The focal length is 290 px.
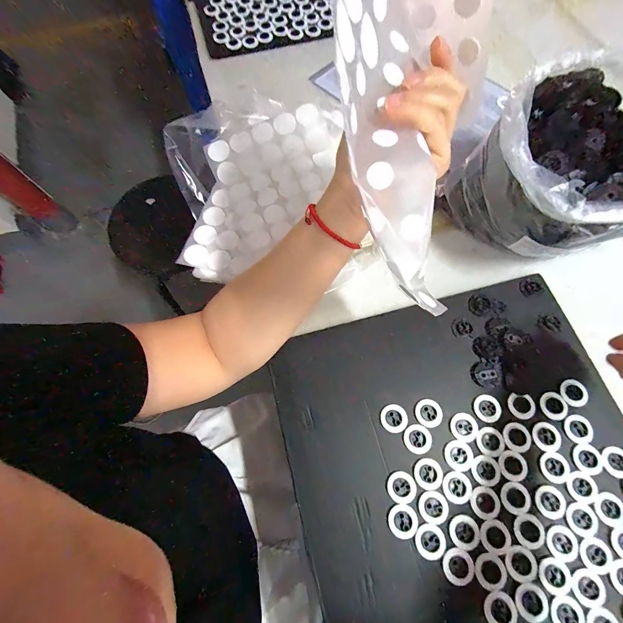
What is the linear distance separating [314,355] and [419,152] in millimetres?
235

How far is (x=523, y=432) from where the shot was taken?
12.23 inches

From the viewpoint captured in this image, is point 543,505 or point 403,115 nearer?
point 403,115

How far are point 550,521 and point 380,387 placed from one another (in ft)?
0.657

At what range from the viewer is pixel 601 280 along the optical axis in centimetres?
37.4

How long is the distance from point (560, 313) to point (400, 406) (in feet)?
0.757

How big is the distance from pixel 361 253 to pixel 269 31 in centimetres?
47.1

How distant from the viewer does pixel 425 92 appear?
0.674 ft

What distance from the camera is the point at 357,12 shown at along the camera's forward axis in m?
0.187

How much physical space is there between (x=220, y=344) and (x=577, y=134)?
0.454 metres

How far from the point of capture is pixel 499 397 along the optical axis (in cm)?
32.3

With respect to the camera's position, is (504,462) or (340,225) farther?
(504,462)

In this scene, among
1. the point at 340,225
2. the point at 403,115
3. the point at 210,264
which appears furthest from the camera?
the point at 210,264

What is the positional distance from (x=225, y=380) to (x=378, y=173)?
0.886 ft

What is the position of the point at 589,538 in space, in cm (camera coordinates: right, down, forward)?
(26.6, 21.7, 27.8)

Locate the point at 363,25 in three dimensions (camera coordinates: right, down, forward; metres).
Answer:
(0.035, -0.191, 0.195)

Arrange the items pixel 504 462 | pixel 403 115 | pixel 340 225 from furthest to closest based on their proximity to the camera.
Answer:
1. pixel 504 462
2. pixel 340 225
3. pixel 403 115

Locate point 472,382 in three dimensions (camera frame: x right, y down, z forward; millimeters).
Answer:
(182, 80, 329)

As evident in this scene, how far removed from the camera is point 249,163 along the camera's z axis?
0.398 m

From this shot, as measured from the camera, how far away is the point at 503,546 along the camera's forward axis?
10.99 inches

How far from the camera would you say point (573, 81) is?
0.322 metres

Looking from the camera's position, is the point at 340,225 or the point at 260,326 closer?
the point at 340,225

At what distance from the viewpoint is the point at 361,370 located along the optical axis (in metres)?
0.348
